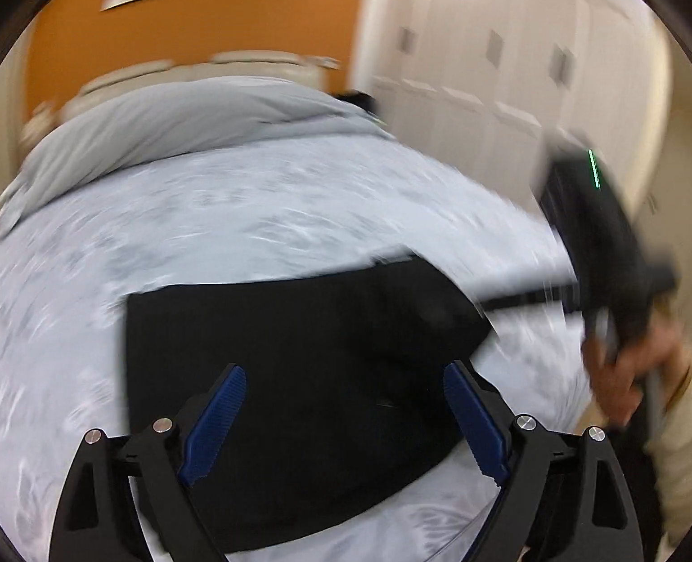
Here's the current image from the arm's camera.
**Looking at this photo, is pixel column 207, row 76 or pixel column 190, row 380 farther from where the picture was taken?**
Pixel column 207, row 76

**Estimate the distance from the camera to pixel column 462, row 509. Use inches. Say it as you would aloud.**
Six inches

**What distance is there between pixel column 190, row 380 and pixel column 361, row 517? Use inches. Say it as you would aloud.**
Seven inches

**between pixel column 495, row 135 and pixel column 361, row 517 which is further from camera**
Pixel column 495, row 135

**Which one is closer up, pixel column 327, row 363 or pixel column 135, row 267?**
Pixel column 327, row 363

**Could you tell me how far apart pixel column 135, row 267 and pixel column 327, row 363 really are? Use inches. Say it as you would aloud.**
Twelve inches

